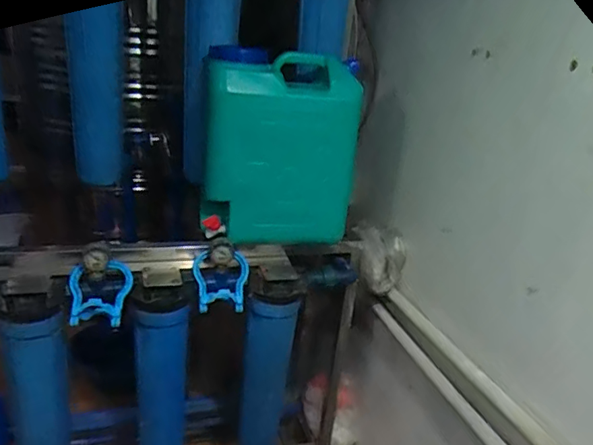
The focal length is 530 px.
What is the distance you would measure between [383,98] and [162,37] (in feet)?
3.875

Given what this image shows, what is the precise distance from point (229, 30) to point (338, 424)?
108.1cm

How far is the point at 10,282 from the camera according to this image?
1021 mm

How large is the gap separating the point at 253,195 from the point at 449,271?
45.0cm

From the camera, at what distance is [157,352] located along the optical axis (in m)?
1.104

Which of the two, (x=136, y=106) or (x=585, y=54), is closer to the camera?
(x=585, y=54)

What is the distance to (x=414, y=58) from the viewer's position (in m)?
1.236

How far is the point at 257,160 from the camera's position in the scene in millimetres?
1145

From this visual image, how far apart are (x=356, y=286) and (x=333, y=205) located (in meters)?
0.215

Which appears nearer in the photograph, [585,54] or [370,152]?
[585,54]

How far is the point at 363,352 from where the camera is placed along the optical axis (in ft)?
4.638

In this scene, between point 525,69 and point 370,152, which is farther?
point 370,152

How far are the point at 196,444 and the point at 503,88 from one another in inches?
50.78

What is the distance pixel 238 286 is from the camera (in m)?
1.092

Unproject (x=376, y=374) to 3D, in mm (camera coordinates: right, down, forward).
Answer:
(213, 405, 1415)

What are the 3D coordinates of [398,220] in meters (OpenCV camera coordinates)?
(0.249, -0.006, 1.296)

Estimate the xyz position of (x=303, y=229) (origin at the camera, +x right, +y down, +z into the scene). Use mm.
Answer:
(16, 16, 1234)

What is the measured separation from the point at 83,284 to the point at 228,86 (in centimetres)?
47.7

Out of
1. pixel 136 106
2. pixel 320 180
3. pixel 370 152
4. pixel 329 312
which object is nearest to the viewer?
pixel 320 180

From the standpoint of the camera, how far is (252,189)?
1152 mm

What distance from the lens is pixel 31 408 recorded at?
1.134 metres

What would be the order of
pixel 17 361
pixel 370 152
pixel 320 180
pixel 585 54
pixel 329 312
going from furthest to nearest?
pixel 329 312 > pixel 370 152 > pixel 320 180 > pixel 17 361 > pixel 585 54

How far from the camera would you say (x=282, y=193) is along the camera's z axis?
1.183 meters
